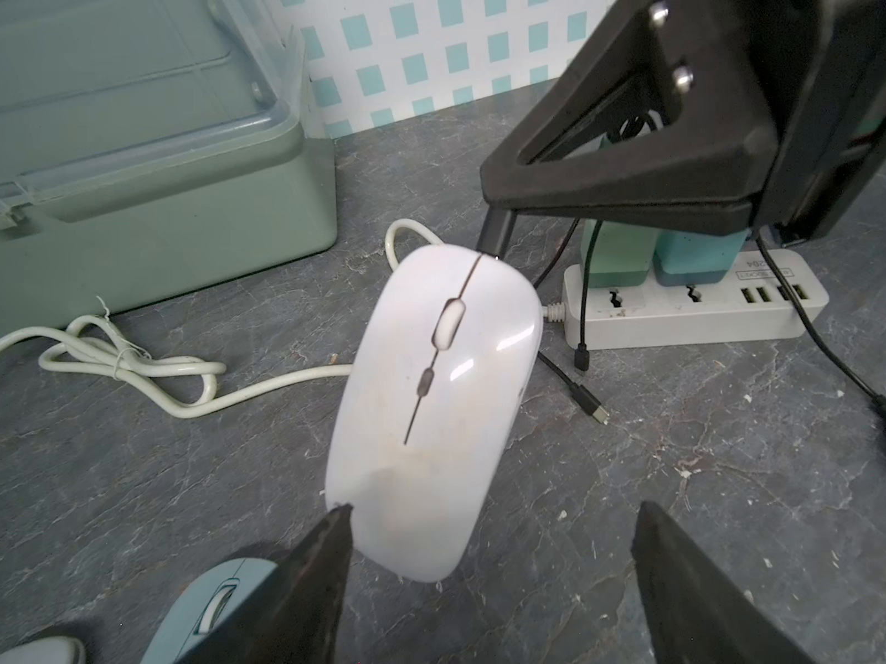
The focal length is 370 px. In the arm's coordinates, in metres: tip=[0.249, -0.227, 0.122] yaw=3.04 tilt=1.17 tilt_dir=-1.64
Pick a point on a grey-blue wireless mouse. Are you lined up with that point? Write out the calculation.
Grey-blue wireless mouse: pixel (220, 589)
Spot straight below the gripper: (512, 589)
Error right in the picture ~ -0.136 m
Error up in the picture ~ -0.001 m
Picture right, in the arm's axes = (cos(yaw), sin(yaw)) = (cos(3.04), sin(3.04)) = (-0.995, 0.101)
Picture up, in the arm's axes = (-sin(yaw), cos(yaw)) = (-0.101, -0.995)
Move = error right * picture right + error up * picture up = -0.136 * (-0.995, 0.101) + (-0.001) * (-0.101, -0.995) = (0.135, -0.013) m
Goal = tip + move = (0.249, -0.227) + (0.135, -0.013) = (0.384, -0.240) m
Length of the move = sqrt(0.135**2 + (-0.013)**2) = 0.136 m
Lined up (within 0.02 m)? 0.136 >= 0.02, so no
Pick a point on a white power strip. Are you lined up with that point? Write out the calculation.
White power strip: pixel (648, 314)
Spot straight below the gripper: (512, 589)
Error right in the picture ~ 0.092 m
Error up in the picture ~ 0.128 m
Picture right, in the arm's axes = (cos(yaw), sin(yaw)) = (cos(3.04), sin(3.04)) = (-0.995, 0.101)
Picture up, in the arm's axes = (-sin(yaw), cos(yaw)) = (-0.101, -0.995)
Move = error right * picture right + error up * picture up = 0.092 * (-0.995, 0.101) + 0.128 * (-0.101, -0.995) = (-0.104, -0.118) m
Goal = tip + move = (0.249, -0.227) + (-0.104, -0.118) = (0.145, -0.345) m
Length of the move = sqrt((-0.104)**2 + (-0.118)**2) = 0.157 m
Lined up (within 0.02 m)? 0.157 >= 0.02, so no
